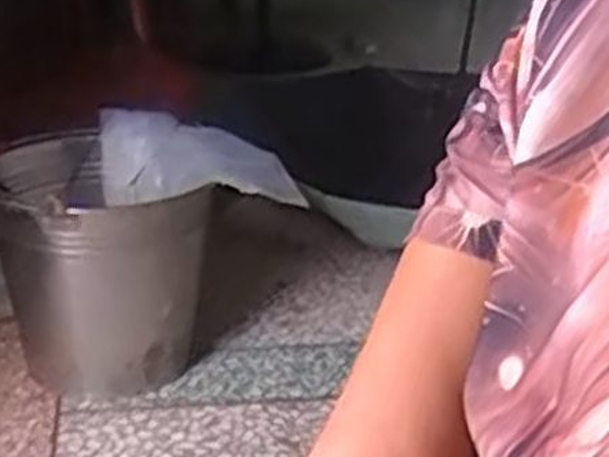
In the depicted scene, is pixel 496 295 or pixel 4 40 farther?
pixel 4 40

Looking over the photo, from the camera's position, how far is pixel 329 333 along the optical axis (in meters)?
1.551

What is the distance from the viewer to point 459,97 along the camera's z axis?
2217 mm

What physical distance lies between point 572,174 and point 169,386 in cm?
115.2

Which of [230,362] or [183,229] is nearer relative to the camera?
[183,229]

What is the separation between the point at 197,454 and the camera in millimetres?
1239

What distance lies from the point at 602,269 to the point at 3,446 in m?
1.113

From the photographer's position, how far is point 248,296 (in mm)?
1857

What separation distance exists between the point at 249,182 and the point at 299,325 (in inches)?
12.35

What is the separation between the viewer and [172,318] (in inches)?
53.64

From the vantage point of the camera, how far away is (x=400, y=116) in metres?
2.190

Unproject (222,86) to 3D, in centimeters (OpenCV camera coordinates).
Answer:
(-17.5, -30.1, 216.2)

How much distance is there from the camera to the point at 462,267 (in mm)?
413

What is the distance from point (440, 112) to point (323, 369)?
0.914 metres

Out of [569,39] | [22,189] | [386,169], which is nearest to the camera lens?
[569,39]

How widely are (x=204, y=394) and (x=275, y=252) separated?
0.579m

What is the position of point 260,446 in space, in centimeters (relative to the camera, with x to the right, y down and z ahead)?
(-5.4, 26.9, 125.4)

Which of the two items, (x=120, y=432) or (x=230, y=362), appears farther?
(x=230, y=362)

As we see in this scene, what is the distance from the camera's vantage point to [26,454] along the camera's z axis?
1225 mm

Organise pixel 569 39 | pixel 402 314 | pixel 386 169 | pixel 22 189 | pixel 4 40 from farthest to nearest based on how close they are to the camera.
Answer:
pixel 386 169
pixel 4 40
pixel 22 189
pixel 402 314
pixel 569 39

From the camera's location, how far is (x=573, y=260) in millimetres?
285

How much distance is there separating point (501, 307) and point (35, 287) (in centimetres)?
109.5

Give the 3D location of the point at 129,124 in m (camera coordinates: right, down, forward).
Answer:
(-0.257, -0.153, 1.495)
